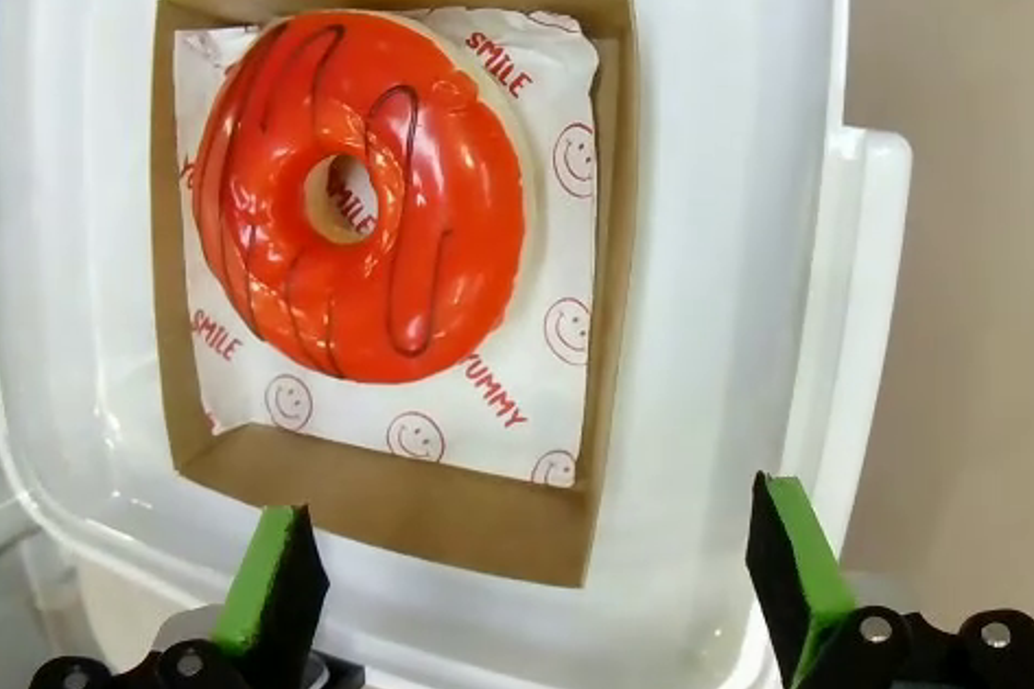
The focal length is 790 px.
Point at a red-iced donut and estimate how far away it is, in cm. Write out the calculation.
Location: (390, 305)
Edge pixels: (316, 369), (408, 22)
Size in pixels = √((408 − 316)² + (369 − 22)²) = 359 px
True size ≈ 8.7 cm
Depth = focal length × true size / size in pixels = 790 × 8.7 / 359 = 19.1 cm
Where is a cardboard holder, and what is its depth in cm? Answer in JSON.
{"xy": [438, 512], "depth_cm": 21.2}
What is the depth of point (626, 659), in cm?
21.2
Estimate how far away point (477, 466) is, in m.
0.22
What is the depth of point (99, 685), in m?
0.09
